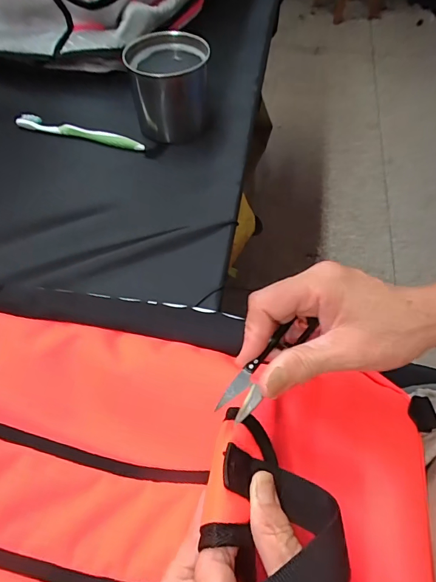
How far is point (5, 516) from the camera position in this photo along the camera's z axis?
0.844ft

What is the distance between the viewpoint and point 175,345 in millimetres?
335

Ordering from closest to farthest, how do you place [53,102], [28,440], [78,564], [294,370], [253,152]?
[294,370] → [78,564] → [28,440] → [53,102] → [253,152]

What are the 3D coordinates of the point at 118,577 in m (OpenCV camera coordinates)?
(-0.063, 0.181, 0.248)

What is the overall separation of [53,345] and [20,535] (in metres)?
0.132

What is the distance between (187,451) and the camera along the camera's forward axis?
0.297 m

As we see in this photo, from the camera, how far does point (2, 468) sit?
0.269 metres

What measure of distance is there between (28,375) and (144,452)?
0.110 metres

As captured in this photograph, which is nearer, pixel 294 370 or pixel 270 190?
pixel 294 370

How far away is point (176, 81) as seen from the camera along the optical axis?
0.462m

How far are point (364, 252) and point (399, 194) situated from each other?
333 millimetres

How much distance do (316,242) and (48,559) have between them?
1.278 m

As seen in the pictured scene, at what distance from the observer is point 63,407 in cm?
30.4

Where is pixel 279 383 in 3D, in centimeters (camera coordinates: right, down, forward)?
(3.4, 5.2, 22.2)

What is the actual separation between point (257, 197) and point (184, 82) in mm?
1042

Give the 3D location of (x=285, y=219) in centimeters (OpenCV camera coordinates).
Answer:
(24.9, -26.4, 144.3)

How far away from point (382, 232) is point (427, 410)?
1222 mm

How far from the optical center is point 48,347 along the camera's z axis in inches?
12.58

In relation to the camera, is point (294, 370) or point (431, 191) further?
point (431, 191)

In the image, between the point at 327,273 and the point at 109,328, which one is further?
the point at 109,328

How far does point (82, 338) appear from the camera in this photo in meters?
0.328

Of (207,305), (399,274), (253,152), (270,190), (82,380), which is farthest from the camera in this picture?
(270,190)

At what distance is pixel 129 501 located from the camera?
27.4 cm
